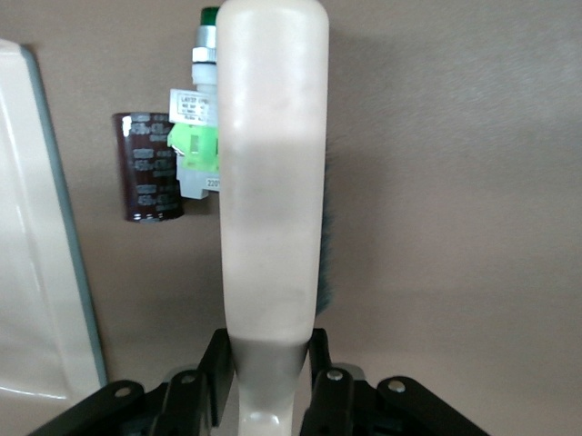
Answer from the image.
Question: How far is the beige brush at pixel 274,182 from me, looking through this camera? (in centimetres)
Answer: I'd estimate 11.8 centimetres.

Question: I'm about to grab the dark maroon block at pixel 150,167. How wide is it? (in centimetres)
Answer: About 2.5 centimetres, judging by the image.

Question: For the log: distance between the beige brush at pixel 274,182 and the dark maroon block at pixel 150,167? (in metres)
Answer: Straight line: 0.073 metres.

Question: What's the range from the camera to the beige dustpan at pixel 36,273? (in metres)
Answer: Estimated at 0.208 metres.

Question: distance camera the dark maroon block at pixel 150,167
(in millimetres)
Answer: Depth: 160 millimetres.

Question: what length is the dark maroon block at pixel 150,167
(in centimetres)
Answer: Best guess, 5.0 centimetres.

